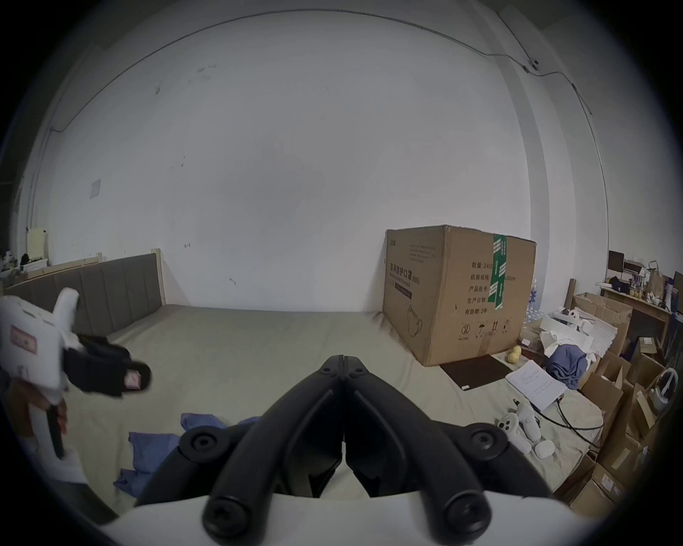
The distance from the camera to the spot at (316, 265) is 116.6 centimetres.
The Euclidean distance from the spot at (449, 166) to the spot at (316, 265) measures 110.7 centimetres.
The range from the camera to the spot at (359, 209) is 113.7 centimetres.
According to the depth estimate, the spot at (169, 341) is 64.0 centimetres from the camera.
